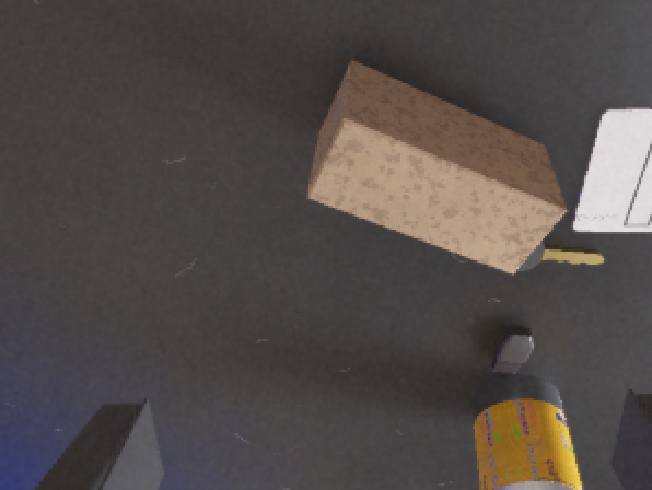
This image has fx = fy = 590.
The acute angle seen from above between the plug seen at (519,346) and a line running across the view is 85°.
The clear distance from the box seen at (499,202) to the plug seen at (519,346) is 70 mm.
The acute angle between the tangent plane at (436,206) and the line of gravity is 90°.
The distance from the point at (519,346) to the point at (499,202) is 114 mm.
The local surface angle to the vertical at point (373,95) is 0°.
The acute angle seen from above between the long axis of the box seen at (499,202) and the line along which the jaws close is 24°.
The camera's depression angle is 49°.
